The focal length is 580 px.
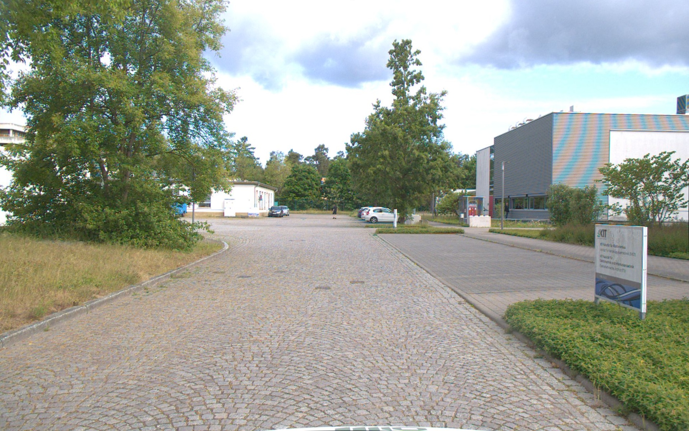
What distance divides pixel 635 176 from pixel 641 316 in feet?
58.4

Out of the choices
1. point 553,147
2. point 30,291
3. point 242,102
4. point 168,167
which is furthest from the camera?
point 553,147

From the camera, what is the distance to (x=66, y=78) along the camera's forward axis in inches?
547

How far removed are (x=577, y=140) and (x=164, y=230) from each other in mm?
38450

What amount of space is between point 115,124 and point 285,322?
11.4 meters

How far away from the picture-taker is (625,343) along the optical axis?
6157 mm

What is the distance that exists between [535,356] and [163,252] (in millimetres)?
11363

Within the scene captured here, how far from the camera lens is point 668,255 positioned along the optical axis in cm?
1739

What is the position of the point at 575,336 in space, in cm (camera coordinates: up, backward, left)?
(-131, -642, -249)

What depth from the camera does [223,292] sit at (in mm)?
10873

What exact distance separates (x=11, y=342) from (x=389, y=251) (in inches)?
633

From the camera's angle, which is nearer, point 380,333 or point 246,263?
point 380,333

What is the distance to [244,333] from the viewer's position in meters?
7.24

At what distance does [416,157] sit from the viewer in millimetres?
41297

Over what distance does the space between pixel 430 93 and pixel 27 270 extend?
37.0 meters

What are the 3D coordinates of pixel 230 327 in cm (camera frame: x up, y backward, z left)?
(-147, -775, 161)

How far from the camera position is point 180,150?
1760 centimetres

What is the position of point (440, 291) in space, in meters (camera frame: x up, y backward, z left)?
(-1.49, -11.34, -1.77)

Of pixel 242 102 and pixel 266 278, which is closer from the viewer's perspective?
pixel 266 278

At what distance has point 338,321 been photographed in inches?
323

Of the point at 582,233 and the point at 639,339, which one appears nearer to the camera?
the point at 639,339

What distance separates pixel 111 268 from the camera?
11.4 metres

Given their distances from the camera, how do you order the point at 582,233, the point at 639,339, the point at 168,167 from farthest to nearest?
the point at 582,233, the point at 168,167, the point at 639,339
